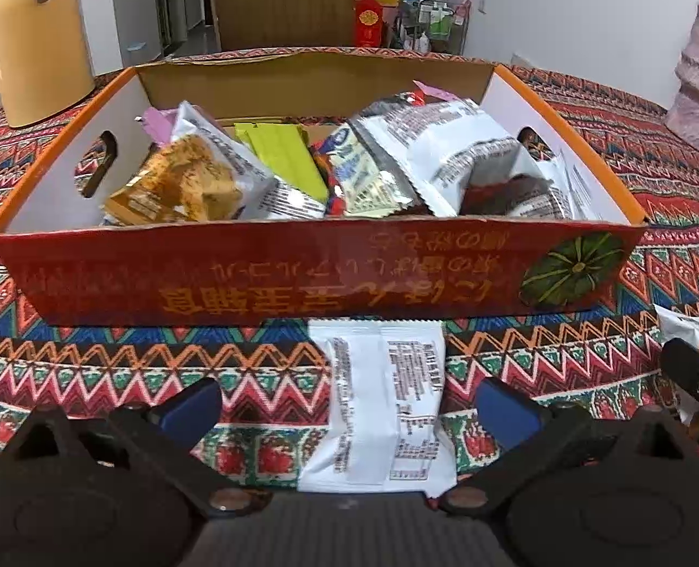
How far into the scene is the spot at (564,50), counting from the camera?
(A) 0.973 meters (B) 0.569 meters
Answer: A
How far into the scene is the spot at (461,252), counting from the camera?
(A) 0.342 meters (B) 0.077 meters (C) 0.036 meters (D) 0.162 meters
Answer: D
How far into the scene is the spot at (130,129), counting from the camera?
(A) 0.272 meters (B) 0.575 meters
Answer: A
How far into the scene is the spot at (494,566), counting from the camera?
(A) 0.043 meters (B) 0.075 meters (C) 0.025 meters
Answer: A
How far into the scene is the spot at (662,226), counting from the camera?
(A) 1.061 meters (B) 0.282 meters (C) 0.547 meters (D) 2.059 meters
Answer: B
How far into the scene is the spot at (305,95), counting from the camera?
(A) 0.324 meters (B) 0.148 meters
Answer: A
